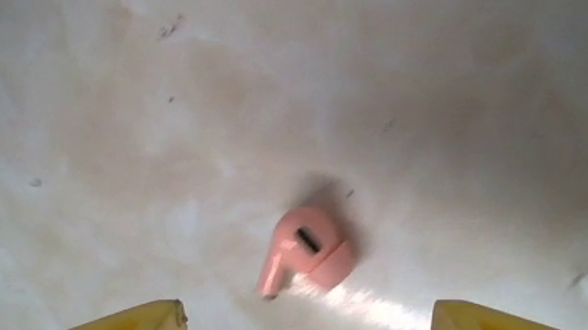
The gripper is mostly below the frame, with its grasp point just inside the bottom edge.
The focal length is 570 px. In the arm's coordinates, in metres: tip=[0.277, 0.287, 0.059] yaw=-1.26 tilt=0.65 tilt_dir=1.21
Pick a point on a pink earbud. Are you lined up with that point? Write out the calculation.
Pink earbud: at (306, 252)
Going straight down, the gripper lands at: (414, 248)
Gap right in the image ≈ -0.025 m
Gap up in the image ≈ -0.002 m
Image right, in the arm's axes = (cos(yaw), sin(yaw)) = (cos(-1.26), sin(-1.26)) = (0.306, -0.952)
Image up, in the arm's axes = (-sin(yaw), cos(yaw)) = (0.952, 0.306)
Move = gap right * image right + gap up * image up = -0.025 * (0.306, -0.952) + (-0.002) * (0.952, 0.306) = (-0.010, 0.023) m
Target = tip + move = (0.277, 0.287) + (-0.010, 0.023) = (0.267, 0.310) m
Length of the move = sqrt((-0.010)^2 + 0.023^2) = 0.025 m
Lined up (within 0.02 m)? 0.025 >= 0.02, so no
